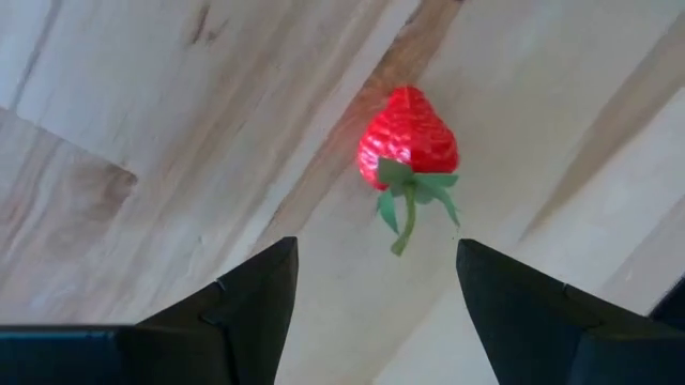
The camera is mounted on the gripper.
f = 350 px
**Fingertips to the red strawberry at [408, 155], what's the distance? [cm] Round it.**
The red strawberry at [408, 155] is 3 centimeters away.

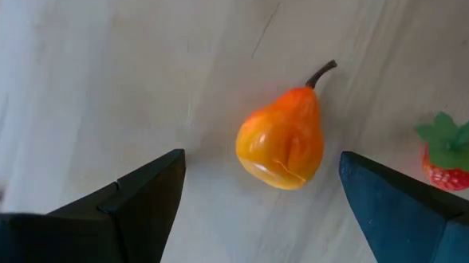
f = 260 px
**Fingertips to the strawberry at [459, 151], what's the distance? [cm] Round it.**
The strawberry at [459, 151] is 7 centimeters away.

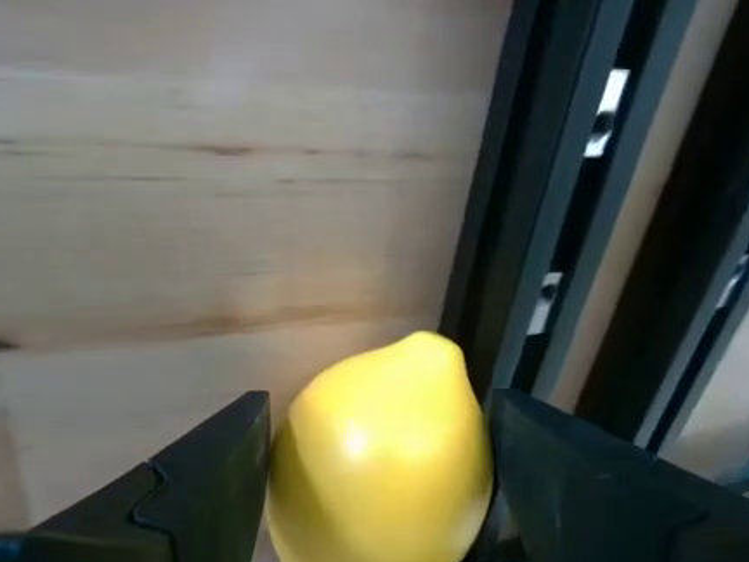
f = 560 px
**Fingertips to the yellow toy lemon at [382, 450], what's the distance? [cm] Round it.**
The yellow toy lemon at [382, 450] is 1 centimeter away.

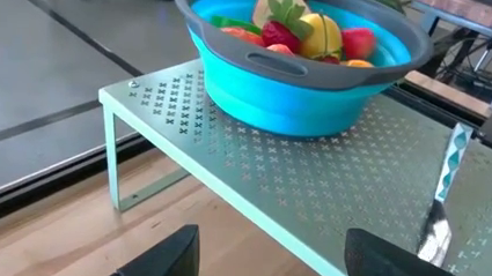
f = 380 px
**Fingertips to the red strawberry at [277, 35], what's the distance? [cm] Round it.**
The red strawberry at [277, 35] is 22 centimeters away.

